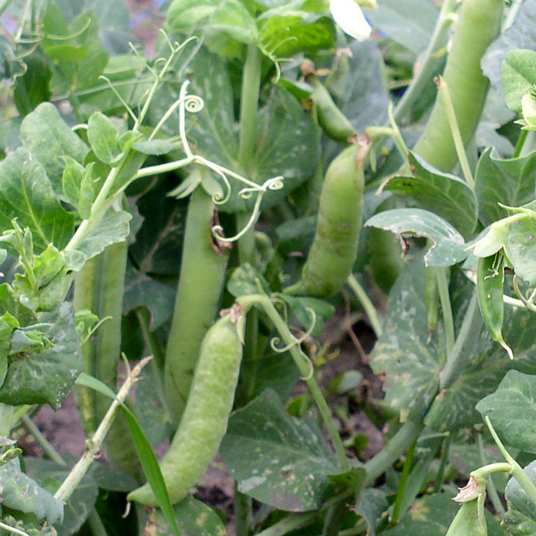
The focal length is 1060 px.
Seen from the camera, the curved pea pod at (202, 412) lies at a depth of 37 centimeters.
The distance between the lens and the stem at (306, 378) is 39 centimeters.
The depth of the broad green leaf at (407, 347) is 40 centimeters.
